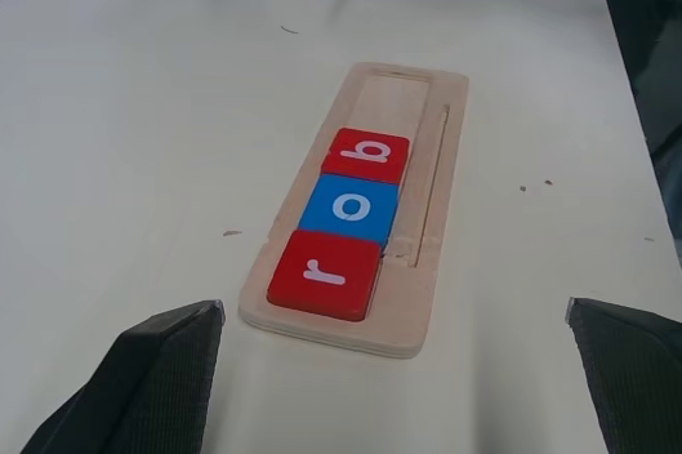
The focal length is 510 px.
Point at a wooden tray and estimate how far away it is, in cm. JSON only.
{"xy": [414, 103], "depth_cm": 25.8}
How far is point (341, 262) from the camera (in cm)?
17.5
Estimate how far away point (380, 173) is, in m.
0.21
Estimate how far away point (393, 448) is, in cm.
14.5
